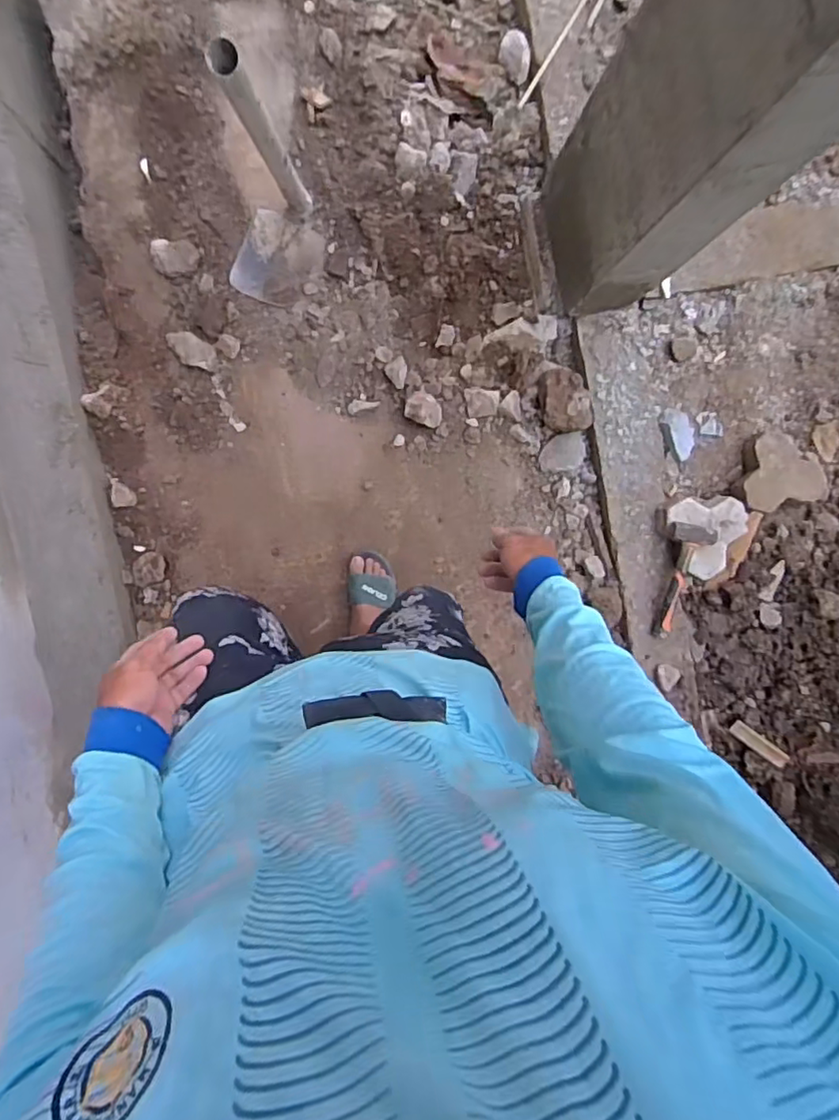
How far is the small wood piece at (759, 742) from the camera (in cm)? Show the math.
Edges: (732, 724), (787, 765)
Real size ≈ 16.4 cm
Size in pixels = √((787 - 732)² + (765 - 724)²) = 69 px
Focal length ≈ 600 px
Depth = focal length × real size / size in pixels = 600 × 16.4 / 69 = 142.6 cm
